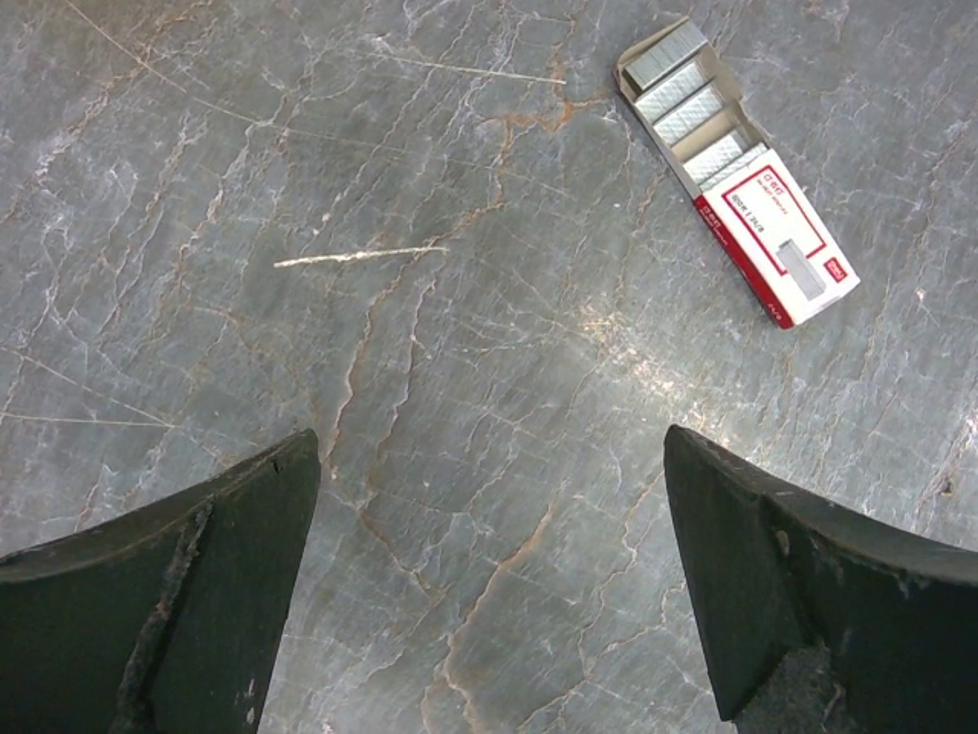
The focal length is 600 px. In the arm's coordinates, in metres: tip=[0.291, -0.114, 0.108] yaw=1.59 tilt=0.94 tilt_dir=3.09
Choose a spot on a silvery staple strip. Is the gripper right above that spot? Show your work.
Silvery staple strip: pixel (683, 42)
Going straight down, the gripper lands at: (471, 431)
Gap right in the picture ~ 0.091 m
Gap up in the picture ~ 0.163 m
Picture right, in the arm's axes = (cos(yaw), sin(yaw)) = (cos(1.59), sin(1.59)) = (-0.019, 1.000)
Picture up, in the arm's axes = (-sin(yaw), cos(yaw)) = (-1.000, -0.019)
Move = gap right * picture right + gap up * picture up = 0.091 * (-0.019, 1.000) + 0.163 * (-1.000, -0.019) = (-0.165, 0.088) m
Goal = tip + move = (0.291, -0.114) + (-0.165, 0.088) = (0.126, -0.026) m
Length of the move = sqrt((-0.165)**2 + 0.088**2) = 0.187 m
Lined up (within 0.02 m)? 0.187 >= 0.02, so no
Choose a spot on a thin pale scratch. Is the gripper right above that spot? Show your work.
Thin pale scratch: pixel (402, 251)
Going straight down, the gripper lands at: (471, 431)
Gap right in the picture ~ -0.028 m
Gap up in the picture ~ 0.075 m
Picture right, in the arm's axes = (cos(yaw), sin(yaw)) = (cos(1.59), sin(1.59)) = (-0.019, 1.000)
Picture up, in the arm's axes = (-sin(yaw), cos(yaw)) = (-1.000, -0.019)
Move = gap right * picture right + gap up * picture up = -0.028 * (-0.019, 1.000) + 0.075 * (-1.000, -0.019) = (-0.074, -0.029) m
Goal = tip + move = (0.291, -0.114) + (-0.074, -0.029) = (0.217, -0.143) m
Length of the move = sqrt((-0.074)**2 + (-0.029)**2) = 0.079 m
Lined up (within 0.02 m)? 0.079 >= 0.02, so no
